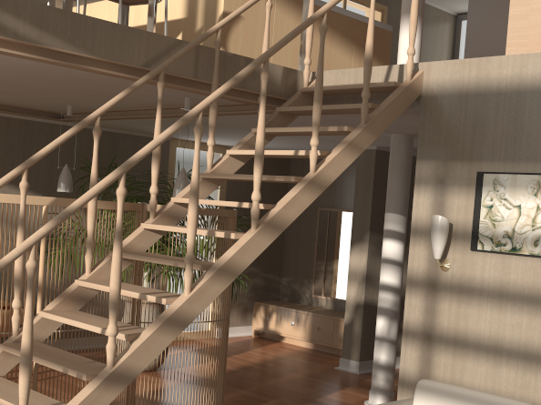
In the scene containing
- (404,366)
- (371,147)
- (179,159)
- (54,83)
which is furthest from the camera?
(179,159)

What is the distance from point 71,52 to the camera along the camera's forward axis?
4.74 meters

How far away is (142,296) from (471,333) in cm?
206

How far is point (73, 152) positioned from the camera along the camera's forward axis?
8.67 meters

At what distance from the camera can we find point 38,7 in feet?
15.1

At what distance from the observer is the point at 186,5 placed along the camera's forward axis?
7169 millimetres

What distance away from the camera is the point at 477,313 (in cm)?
487

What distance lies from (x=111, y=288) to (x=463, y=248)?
2292 mm

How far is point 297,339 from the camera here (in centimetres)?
994

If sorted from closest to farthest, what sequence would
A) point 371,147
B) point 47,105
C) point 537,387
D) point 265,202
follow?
point 537,387
point 47,105
point 371,147
point 265,202

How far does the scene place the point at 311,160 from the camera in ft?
15.2

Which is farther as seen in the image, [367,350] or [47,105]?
[367,350]

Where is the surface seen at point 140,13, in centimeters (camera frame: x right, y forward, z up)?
(-119, 766, 174)

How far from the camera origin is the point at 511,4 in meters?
5.07

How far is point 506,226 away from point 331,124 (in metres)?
2.27

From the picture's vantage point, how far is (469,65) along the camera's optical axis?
504 cm

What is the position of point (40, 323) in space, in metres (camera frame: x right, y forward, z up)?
(-1.27, 4.52, -0.67)

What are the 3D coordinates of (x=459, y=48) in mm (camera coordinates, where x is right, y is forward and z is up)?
(3111, 13292, 2527)

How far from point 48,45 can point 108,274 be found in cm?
134

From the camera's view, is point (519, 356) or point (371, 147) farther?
point (371, 147)

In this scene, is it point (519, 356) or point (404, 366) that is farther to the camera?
point (404, 366)

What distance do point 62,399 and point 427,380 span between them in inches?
130

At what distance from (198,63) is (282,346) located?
17.1ft
